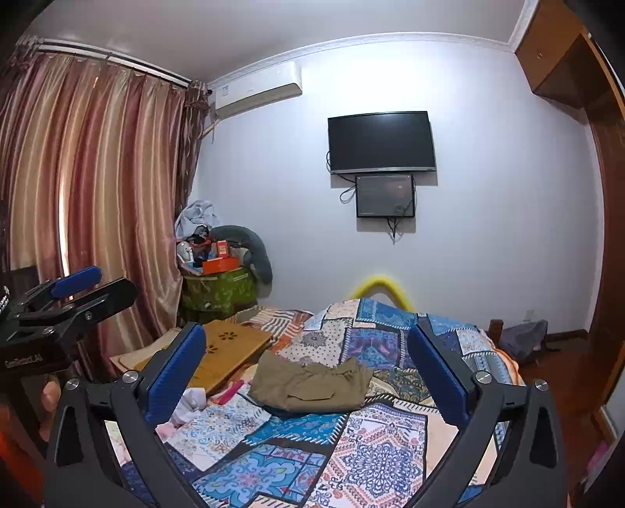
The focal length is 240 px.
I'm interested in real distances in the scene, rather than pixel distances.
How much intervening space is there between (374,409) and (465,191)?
155.2 cm

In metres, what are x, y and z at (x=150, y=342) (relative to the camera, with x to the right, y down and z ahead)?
(-1.128, 0.608, 1.424)

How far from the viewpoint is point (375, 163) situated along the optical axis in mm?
1500

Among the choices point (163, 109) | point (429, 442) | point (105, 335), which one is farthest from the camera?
point (163, 109)

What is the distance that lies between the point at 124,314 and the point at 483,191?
2.622m

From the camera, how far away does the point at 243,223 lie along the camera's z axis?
6.675 ft

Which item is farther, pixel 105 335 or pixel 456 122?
pixel 456 122

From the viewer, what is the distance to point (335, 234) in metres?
1.760

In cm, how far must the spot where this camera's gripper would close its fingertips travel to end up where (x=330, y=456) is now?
35.2

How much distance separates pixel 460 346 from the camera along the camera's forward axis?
24.52 inches

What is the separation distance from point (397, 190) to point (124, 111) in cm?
214.2

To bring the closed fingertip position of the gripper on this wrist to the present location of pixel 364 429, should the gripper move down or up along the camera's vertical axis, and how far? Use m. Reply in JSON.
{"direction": "down", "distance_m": 0.298}

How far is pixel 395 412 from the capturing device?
0.413 meters

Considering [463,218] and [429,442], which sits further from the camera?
[463,218]

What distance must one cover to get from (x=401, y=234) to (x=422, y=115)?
87.9cm

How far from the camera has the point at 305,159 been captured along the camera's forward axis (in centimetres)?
175.7

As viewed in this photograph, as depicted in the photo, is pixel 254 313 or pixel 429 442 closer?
pixel 429 442

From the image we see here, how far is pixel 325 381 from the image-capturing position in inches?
22.00

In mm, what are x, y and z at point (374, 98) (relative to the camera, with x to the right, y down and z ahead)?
(522, -1207, 1469)

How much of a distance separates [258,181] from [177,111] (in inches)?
45.05

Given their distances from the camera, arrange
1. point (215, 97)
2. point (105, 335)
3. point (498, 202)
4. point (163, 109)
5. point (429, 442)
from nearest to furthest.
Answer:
point (429, 442) → point (105, 335) → point (498, 202) → point (163, 109) → point (215, 97)

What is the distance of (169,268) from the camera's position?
171.6 cm

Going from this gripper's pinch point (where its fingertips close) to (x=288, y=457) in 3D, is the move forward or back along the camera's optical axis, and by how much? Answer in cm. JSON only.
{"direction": "forward", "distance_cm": 17.8}

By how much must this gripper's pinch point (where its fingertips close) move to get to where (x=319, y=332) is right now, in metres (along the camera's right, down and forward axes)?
(0.054, 0.242, 0.761)

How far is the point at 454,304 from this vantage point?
4.904 feet

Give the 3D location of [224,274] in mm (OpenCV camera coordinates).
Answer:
(-573, 113, 1655)

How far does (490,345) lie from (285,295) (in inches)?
62.93
